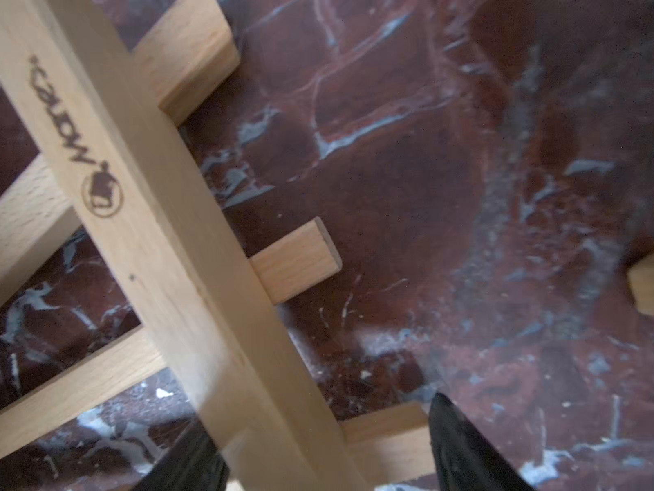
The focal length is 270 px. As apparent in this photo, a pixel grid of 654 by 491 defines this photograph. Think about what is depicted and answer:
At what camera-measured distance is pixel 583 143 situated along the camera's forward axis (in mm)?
95

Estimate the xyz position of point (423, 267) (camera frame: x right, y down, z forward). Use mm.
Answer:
(38, 8, 109)

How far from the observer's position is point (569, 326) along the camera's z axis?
4.26 inches

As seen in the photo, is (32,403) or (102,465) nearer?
(32,403)

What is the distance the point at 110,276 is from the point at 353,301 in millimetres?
110

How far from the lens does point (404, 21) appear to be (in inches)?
3.67

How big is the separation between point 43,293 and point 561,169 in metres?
0.224

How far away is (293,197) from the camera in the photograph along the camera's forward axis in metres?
0.109

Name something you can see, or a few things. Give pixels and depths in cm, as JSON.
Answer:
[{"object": "stamped crossbar", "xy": [136, 212], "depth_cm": 6.6}]

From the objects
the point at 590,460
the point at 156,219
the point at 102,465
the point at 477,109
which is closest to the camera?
the point at 156,219

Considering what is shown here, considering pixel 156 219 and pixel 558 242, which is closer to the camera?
pixel 156 219

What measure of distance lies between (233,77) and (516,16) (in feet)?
0.321

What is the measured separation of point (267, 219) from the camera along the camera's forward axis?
11.2 centimetres

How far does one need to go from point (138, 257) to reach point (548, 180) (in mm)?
132

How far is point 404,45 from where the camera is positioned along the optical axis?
0.095m

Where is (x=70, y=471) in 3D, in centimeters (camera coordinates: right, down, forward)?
(-14.2, 11.7, 15.2)

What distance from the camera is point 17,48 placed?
0.066m

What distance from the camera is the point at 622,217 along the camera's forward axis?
3.87 inches
